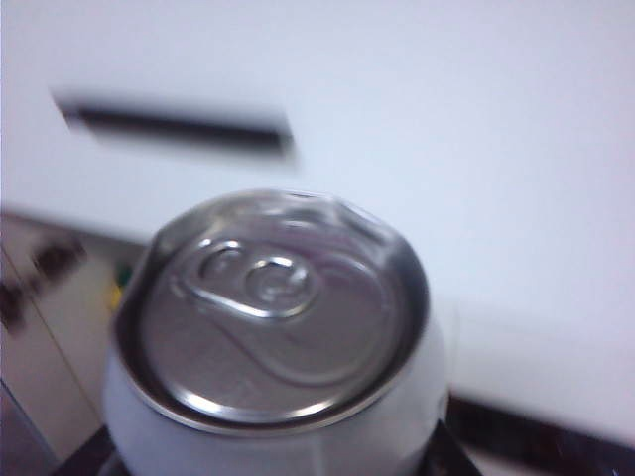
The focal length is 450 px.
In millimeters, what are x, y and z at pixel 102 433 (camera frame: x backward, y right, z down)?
(-83, -40, 36)

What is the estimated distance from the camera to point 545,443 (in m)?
0.300

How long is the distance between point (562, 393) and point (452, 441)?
22.6 cm

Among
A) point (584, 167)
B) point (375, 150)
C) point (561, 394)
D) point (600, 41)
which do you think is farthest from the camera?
point (561, 394)

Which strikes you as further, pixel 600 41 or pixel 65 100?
pixel 65 100

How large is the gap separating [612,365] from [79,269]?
571mm

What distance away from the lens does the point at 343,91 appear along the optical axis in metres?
0.215

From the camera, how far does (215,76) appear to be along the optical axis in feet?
0.777

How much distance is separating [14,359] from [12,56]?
1.216 ft

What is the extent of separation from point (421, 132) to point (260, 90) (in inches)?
3.33

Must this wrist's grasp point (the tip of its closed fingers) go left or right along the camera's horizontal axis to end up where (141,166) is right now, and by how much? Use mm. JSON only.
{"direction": "left", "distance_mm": 110}

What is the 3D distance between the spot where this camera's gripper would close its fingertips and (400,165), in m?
0.157

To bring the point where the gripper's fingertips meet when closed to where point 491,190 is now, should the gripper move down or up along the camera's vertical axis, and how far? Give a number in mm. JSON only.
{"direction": "up", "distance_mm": 59}

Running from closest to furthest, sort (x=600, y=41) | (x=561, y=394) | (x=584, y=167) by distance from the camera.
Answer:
1. (x=600, y=41)
2. (x=584, y=167)
3. (x=561, y=394)

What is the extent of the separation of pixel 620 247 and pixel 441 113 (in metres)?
0.103

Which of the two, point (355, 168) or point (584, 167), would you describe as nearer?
point (584, 167)

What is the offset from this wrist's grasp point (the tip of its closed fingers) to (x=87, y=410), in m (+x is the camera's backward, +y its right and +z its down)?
(-0.532, -0.317, 0.203)

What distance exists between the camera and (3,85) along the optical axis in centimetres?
29.8

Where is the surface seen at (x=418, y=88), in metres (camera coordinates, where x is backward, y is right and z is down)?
(-0.201, 0.042, -0.066)

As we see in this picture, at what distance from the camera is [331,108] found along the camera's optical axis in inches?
8.76

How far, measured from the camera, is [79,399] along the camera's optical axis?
610 millimetres

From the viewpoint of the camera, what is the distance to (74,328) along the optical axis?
585 millimetres

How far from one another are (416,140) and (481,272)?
0.082 meters

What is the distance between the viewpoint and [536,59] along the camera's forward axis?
0.177 m

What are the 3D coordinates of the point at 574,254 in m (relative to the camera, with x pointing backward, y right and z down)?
(-0.218, 0.121, 0.008)

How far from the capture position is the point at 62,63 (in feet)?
0.884
